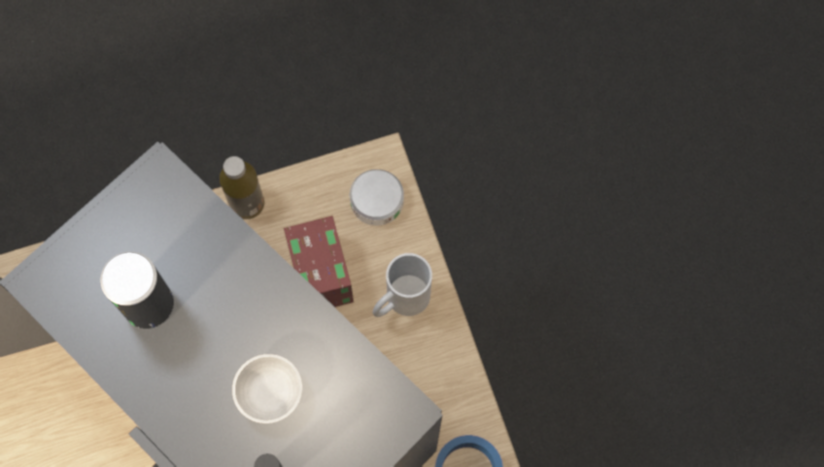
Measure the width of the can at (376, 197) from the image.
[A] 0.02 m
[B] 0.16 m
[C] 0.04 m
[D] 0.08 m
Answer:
[D]
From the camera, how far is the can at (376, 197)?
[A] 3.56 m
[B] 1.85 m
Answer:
[B]
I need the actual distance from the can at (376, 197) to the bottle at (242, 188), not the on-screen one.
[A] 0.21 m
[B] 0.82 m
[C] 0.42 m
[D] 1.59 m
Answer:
[A]
